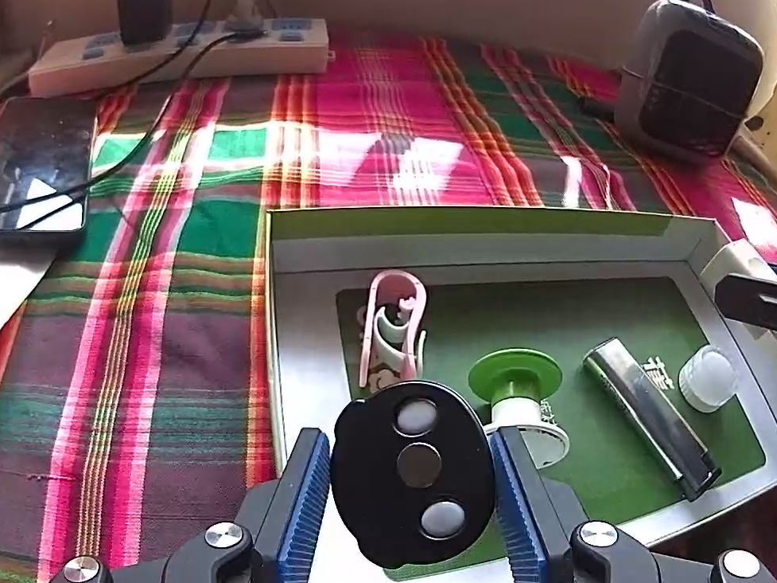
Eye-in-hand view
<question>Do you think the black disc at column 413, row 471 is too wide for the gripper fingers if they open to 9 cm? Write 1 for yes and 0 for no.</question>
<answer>0</answer>
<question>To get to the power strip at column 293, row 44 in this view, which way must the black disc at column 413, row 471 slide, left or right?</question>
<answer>left</answer>
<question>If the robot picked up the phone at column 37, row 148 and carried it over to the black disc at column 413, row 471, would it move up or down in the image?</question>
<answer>down</answer>
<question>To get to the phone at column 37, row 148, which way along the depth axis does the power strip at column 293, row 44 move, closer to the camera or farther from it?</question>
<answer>closer</answer>
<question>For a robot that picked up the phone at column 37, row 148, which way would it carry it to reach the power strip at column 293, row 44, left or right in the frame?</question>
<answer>right</answer>
